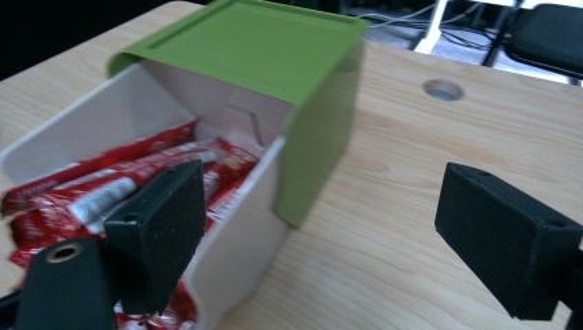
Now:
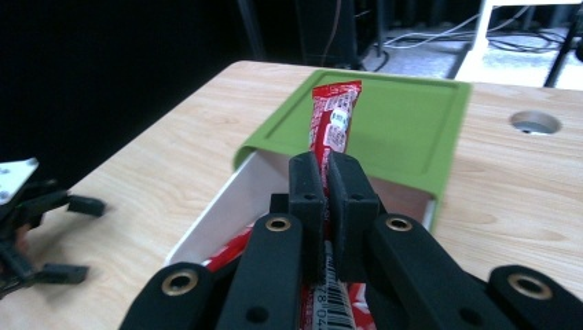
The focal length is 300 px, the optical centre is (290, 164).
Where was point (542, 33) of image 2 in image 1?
[487, 32]
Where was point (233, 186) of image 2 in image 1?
[105, 94]
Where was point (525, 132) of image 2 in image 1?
[433, 97]
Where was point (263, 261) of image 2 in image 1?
on the gripper
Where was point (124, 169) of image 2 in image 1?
[19, 94]
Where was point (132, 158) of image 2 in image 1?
[32, 84]
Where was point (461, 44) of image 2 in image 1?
[416, 32]
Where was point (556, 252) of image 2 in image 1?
[429, 198]
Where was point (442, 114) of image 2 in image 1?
[333, 44]
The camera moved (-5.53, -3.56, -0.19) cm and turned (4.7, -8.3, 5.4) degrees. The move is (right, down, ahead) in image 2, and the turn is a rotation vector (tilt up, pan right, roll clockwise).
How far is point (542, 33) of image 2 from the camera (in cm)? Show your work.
In image 1: (487, 32)
Lens distortion: small
Corrected for the turn = (487, 32) rotated by (-4.7, 8.3, -5.4) degrees = (533, 27)
Disparity in x = 533 - 542 = -9 px, too small to triangulate
Estimated depth: about 162.6 cm
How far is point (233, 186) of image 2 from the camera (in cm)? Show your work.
In image 1: (105, 94)
Lens distortion: small
Corrected for the turn = (105, 94) rotated by (-4.7, 8.3, -5.4) degrees = (158, 138)
Disparity in x = 158 - 233 = -75 px
Pixels from centre = 158 - 290 = -132 px
Depth = (focal length * move right - pixels from centre * move ahead) / disparity = (300 * (-5.53) - (-132) * (-0.19)) / (-75) = (-1659 - 25.08) / (-75) = -1684.08 / (-75) = 22.5 cm
